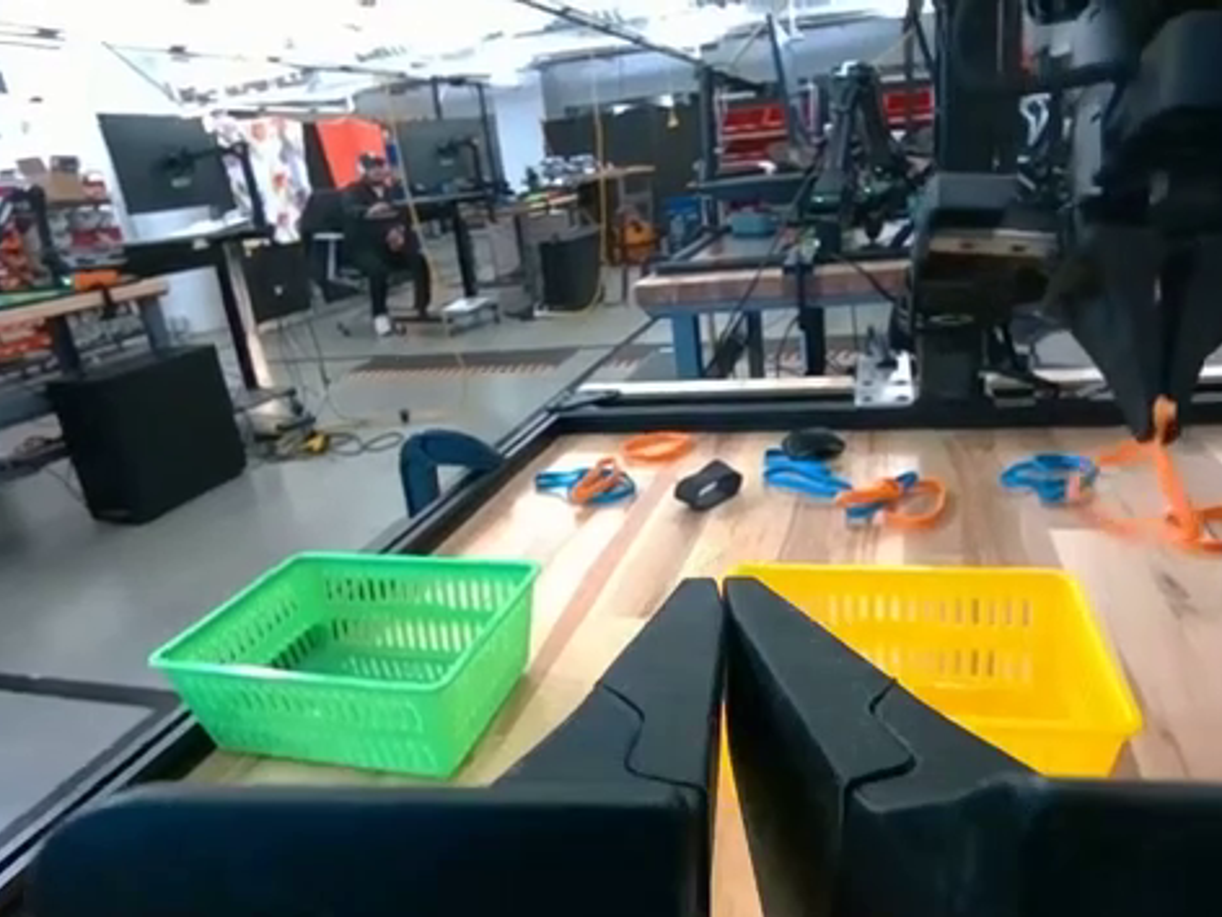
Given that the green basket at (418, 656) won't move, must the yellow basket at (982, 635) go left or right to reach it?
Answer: left
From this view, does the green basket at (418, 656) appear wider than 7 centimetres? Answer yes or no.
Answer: yes
